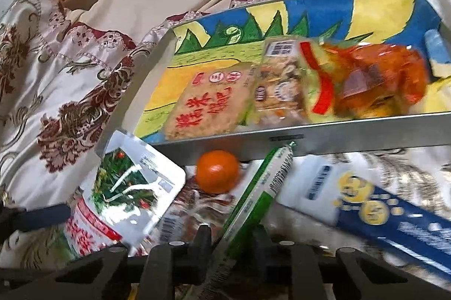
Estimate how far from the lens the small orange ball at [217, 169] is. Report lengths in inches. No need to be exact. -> 8 inches from the camera.
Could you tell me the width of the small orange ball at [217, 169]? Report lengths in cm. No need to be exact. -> 3 centimetres wide.
